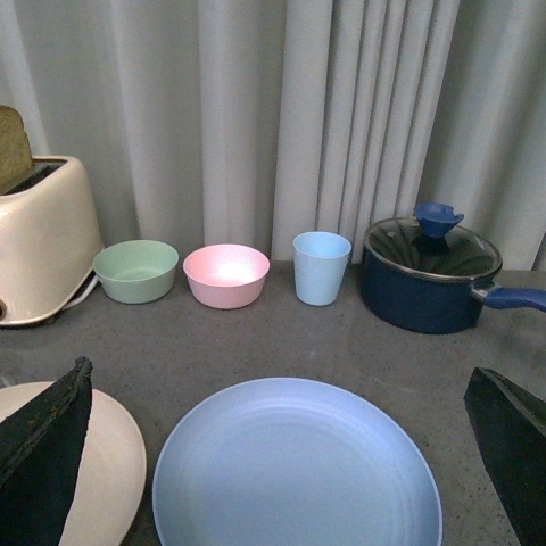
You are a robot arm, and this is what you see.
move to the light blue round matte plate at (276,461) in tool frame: right: 2.6 cm, down: 27.2 cm and forward: 19.0 cm
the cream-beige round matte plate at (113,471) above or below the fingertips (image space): below
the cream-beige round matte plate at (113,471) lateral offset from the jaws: left: 11.4 cm
